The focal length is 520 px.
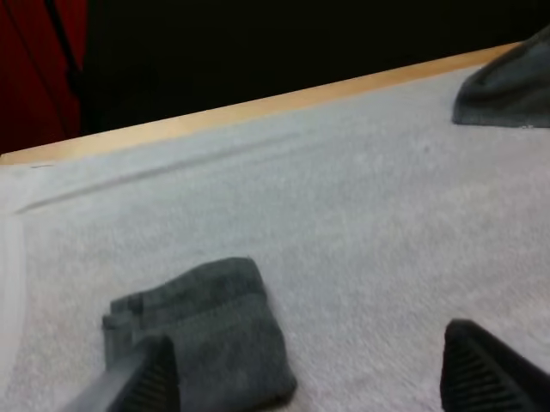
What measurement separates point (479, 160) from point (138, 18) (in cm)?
79.4

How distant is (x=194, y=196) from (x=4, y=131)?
2.600 ft

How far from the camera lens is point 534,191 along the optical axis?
1.769ft

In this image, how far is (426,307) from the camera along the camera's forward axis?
0.437 metres

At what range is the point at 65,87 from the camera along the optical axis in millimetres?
1158

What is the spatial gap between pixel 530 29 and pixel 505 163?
1.943 ft

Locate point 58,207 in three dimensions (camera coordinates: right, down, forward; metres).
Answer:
(-0.239, -0.008, 0.551)

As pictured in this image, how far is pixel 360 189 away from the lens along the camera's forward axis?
1.799ft

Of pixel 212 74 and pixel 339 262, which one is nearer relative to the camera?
pixel 339 262

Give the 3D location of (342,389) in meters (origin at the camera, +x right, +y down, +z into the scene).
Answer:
(0.041, 0.128, 0.387)

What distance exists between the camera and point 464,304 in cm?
43.7

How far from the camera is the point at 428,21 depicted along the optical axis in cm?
103.8

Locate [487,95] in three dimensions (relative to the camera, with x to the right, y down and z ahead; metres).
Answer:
(0.245, -0.146, 0.643)

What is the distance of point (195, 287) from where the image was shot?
17.17 inches

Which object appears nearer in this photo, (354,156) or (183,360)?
(183,360)

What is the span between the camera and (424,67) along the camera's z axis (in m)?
0.731

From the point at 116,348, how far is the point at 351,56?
0.828 metres

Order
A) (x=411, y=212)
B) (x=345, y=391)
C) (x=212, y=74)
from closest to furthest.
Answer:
(x=345, y=391)
(x=411, y=212)
(x=212, y=74)

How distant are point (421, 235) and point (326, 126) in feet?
0.682

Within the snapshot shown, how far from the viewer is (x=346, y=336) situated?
420 mm

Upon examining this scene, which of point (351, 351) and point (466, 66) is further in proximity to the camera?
point (466, 66)

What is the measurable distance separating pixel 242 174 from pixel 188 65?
60.8cm

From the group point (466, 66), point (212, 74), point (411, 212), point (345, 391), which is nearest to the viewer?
point (345, 391)
